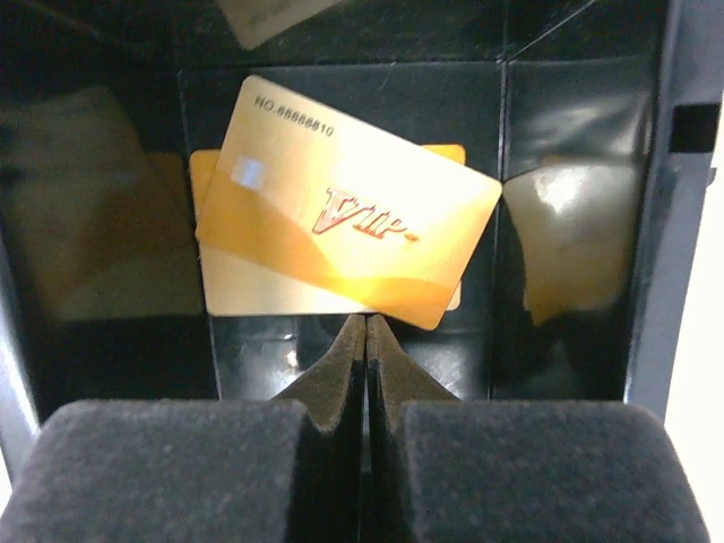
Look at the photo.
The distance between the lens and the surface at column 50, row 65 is 3 inches.
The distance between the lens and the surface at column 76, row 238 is 4 inches.
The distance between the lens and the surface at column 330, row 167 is 5 inches.
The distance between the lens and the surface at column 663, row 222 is 3 inches.
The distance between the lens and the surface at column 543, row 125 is 4 inches.
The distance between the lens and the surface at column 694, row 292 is 6 inches.
